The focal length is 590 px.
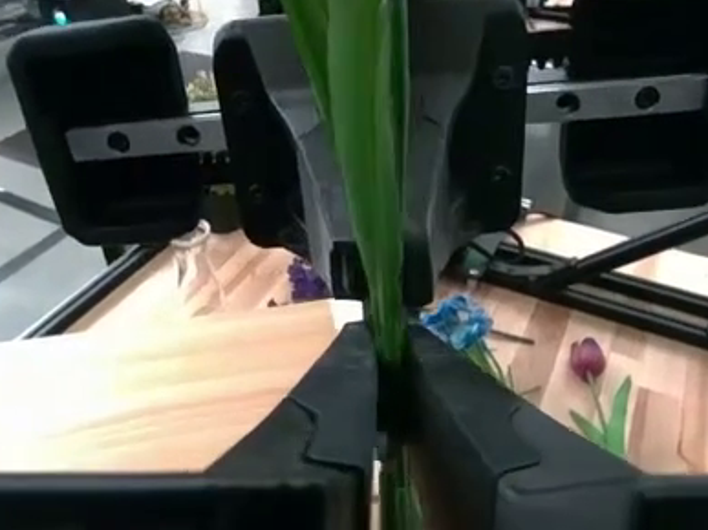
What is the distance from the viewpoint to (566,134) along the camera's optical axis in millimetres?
168

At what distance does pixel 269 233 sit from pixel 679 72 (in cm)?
11.4

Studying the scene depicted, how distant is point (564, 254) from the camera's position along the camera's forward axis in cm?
80.9

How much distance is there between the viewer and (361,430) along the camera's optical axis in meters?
0.07

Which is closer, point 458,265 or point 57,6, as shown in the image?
point 458,265

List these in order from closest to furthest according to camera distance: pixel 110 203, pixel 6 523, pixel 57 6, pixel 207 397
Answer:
pixel 6 523
pixel 110 203
pixel 207 397
pixel 57 6

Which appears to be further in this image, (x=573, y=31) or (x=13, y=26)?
(x=13, y=26)

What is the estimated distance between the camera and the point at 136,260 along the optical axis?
0.80 meters

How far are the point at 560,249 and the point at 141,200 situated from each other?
2.379 feet

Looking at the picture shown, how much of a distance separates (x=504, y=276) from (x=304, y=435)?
2.389 ft

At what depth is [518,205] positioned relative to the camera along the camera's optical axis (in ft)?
0.50

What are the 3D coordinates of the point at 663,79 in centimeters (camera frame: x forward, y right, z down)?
(15.0, 7.8, -4.7)

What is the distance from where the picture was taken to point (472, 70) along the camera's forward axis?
13.5 centimetres

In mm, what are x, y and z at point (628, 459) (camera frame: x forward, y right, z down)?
(583, 266, 189)

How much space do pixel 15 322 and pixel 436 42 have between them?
2124 mm

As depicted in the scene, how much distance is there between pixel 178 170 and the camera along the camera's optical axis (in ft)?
0.58

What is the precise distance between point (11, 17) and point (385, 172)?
4188 mm

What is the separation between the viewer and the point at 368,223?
0.302 ft

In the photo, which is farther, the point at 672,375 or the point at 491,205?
the point at 672,375

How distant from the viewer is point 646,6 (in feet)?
0.48

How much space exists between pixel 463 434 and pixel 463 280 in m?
0.71

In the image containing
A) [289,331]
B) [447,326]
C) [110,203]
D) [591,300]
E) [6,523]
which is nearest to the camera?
[6,523]

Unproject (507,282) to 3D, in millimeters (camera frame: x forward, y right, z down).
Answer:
(766, 196, 22)
